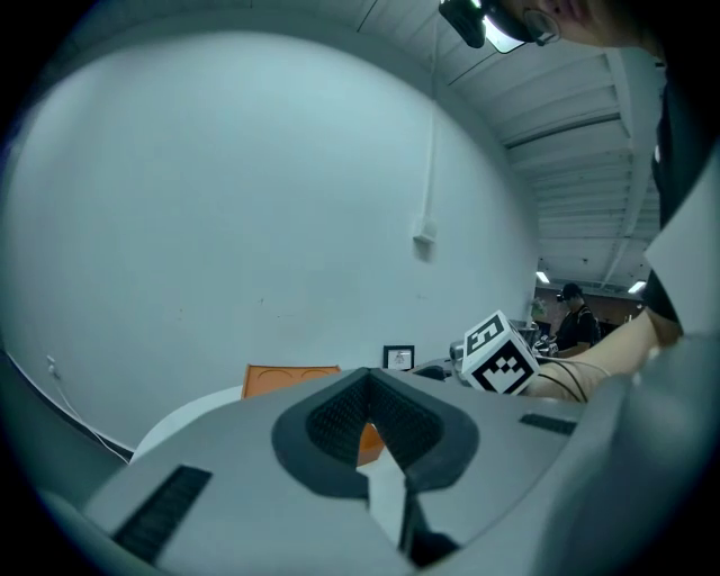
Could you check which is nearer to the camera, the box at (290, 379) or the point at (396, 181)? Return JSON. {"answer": "box at (290, 379)"}
